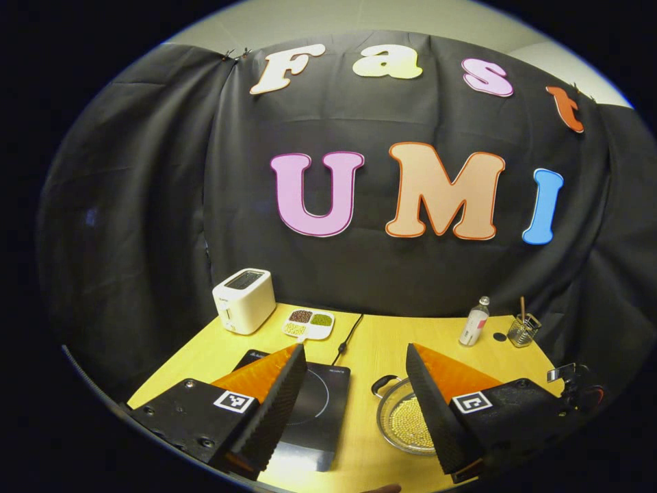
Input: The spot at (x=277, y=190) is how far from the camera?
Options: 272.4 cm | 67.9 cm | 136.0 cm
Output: 67.9 cm
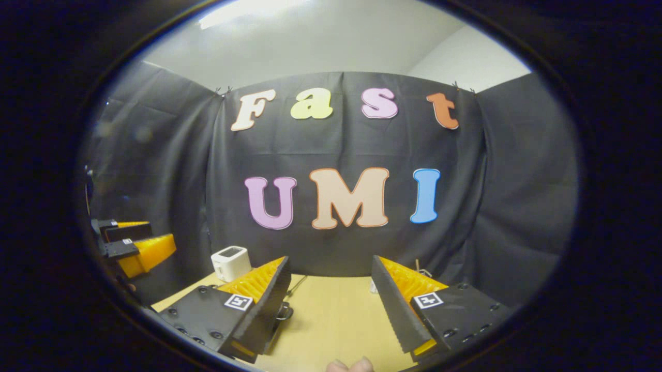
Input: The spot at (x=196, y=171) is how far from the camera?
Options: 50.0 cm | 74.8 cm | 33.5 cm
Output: 74.8 cm
